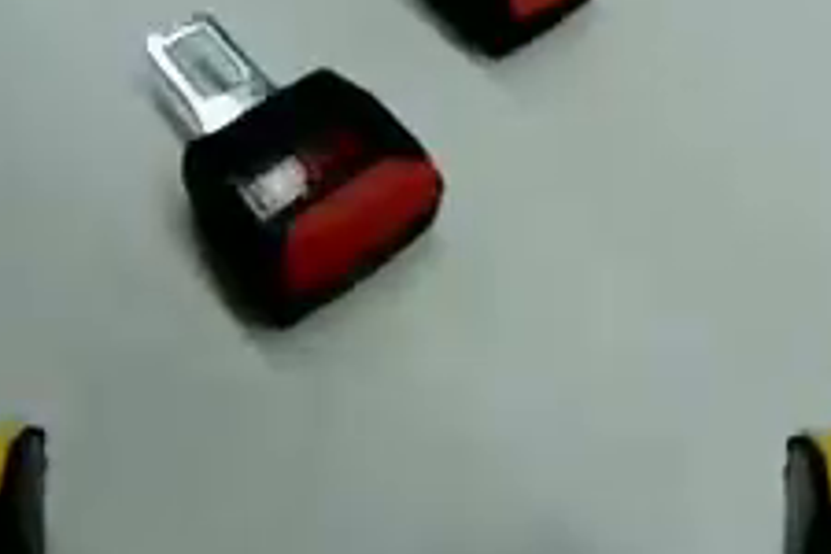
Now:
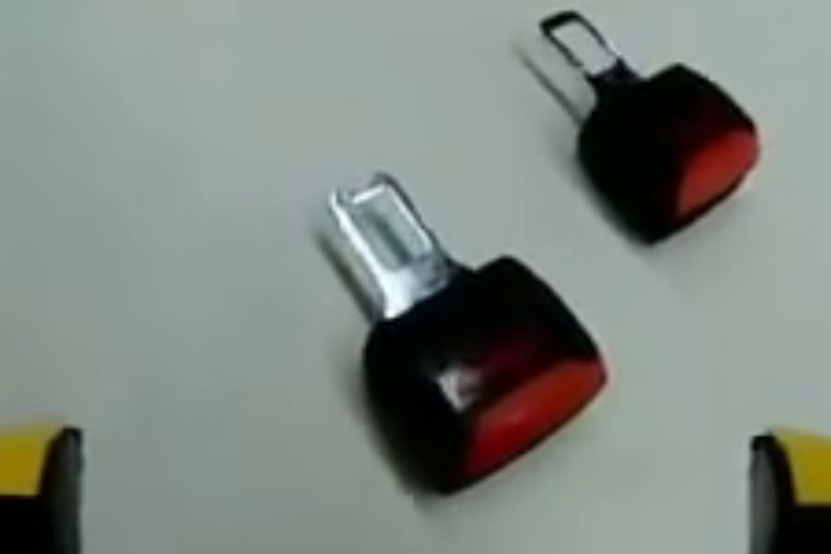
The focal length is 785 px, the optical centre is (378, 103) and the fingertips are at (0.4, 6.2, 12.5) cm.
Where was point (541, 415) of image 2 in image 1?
[368, 225]
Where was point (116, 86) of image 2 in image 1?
out of view
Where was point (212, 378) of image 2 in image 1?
[35, 225]
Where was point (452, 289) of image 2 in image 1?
[267, 106]
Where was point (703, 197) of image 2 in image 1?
[542, 4]
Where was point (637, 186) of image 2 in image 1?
out of view
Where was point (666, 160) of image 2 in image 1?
out of view
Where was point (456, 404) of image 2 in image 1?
[263, 212]
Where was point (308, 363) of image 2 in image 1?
[132, 205]
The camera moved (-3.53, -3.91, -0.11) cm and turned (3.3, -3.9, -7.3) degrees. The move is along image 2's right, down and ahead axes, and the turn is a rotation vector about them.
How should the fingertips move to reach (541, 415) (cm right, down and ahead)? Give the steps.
Same point in image 1: (368, 225)
Lens distortion: too large to triangulate
Depth by eye: about 17.5 cm
Right of the camera: about 3.9 cm
Down from the camera: about 7.5 cm
From the fingertips = (right, down, depth) - fingertips = (3.9, 7.5, 17.5) - (0.4, 6.2, 12.5) = (3.5, 1.3, 5.0) cm
Would closing now pinch that exact spot? no
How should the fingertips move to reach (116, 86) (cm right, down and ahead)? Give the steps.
Same point in image 1: out of view, so can't triangulate
Depth by eye: about 24.8 cm
Right of the camera: about -8.6 cm
Down from the camera: about -0.5 cm
From the fingertips = (right, down, depth) - fingertips = (-8.6, -0.5, 24.8) - (0.4, 6.2, 12.5) = (-9.0, -6.7, 12.3) cm
Would closing now pinch that exact spot? no
